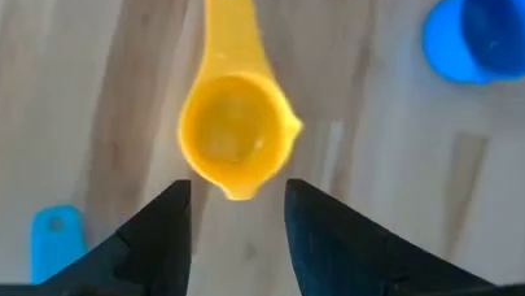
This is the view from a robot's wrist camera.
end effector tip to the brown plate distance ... not in frame
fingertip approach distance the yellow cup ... 179 mm
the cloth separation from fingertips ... not in this picture
